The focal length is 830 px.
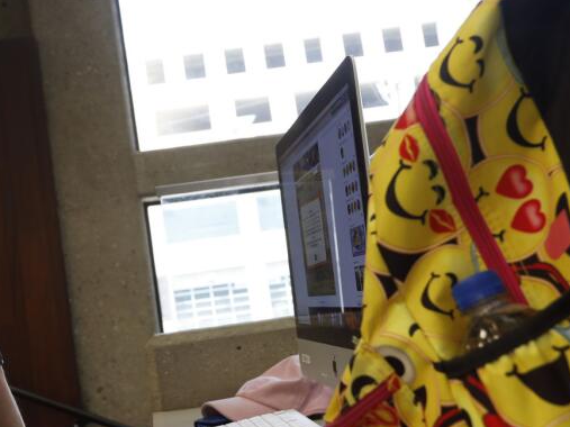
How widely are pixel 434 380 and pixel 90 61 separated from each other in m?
2.75

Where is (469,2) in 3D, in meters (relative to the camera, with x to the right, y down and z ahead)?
(0.75, -0.88, 3.70)

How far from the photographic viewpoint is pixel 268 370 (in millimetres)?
2124

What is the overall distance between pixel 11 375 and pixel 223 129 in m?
1.29

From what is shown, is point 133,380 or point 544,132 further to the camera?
point 133,380

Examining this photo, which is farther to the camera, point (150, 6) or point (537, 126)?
point (150, 6)

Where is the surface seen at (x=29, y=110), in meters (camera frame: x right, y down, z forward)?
(-0.96, -0.39, 3.05)

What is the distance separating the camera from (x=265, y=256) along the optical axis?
3.39 m

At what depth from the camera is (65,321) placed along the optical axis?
3.00m

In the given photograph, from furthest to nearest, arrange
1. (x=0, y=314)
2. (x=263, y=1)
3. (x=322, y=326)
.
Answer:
(x=263, y=1) → (x=0, y=314) → (x=322, y=326)

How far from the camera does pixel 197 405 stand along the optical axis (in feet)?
7.31

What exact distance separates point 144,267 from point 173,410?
3.41 ft

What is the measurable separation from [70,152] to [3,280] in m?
0.56

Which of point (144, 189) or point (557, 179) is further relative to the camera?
point (144, 189)

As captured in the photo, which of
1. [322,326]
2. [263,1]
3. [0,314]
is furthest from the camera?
[263,1]

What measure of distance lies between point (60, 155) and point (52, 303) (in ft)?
1.90

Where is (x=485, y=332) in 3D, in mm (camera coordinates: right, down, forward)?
(146, 89, 651)

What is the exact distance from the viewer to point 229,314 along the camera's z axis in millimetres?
3371

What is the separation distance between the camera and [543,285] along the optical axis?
0.64m

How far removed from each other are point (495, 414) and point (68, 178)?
8.92 ft

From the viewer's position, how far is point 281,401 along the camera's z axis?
5.88ft

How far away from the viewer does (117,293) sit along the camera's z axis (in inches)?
123

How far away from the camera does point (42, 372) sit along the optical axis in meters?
2.95
